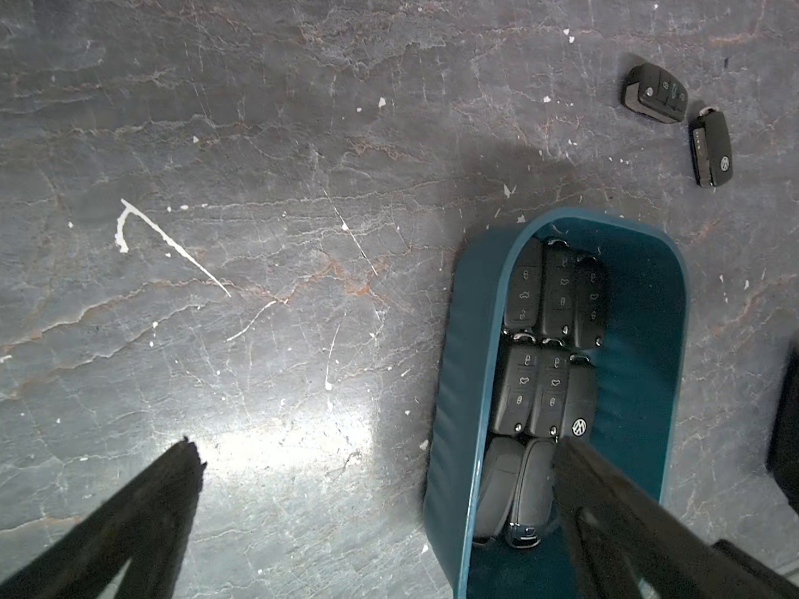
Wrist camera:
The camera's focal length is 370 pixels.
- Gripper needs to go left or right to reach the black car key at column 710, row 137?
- Right
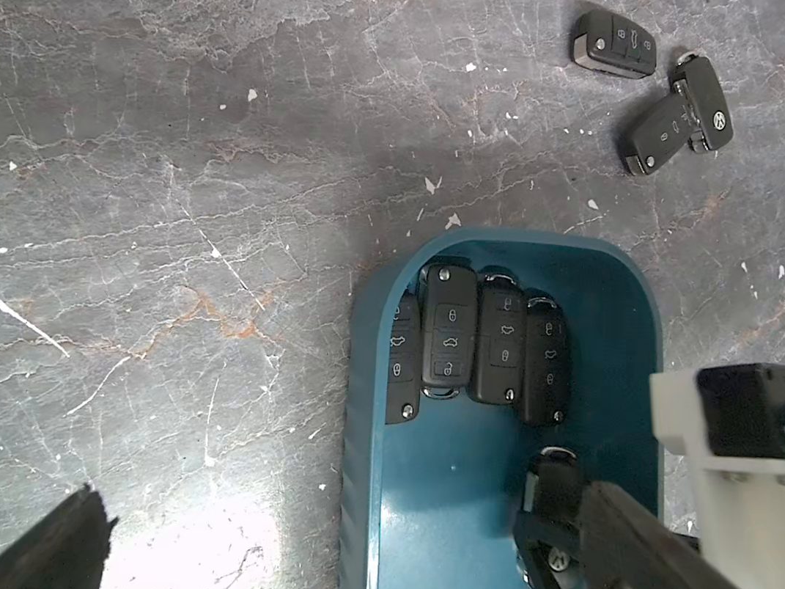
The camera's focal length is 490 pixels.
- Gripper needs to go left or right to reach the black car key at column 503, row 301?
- Right
